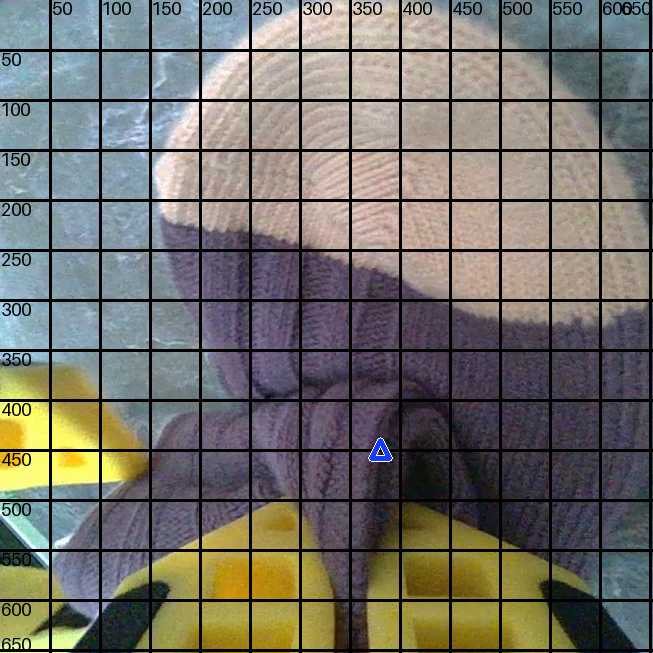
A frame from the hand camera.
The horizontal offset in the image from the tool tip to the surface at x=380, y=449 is 0.4cm to the right.
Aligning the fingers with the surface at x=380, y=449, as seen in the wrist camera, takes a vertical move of 2.4cm up.
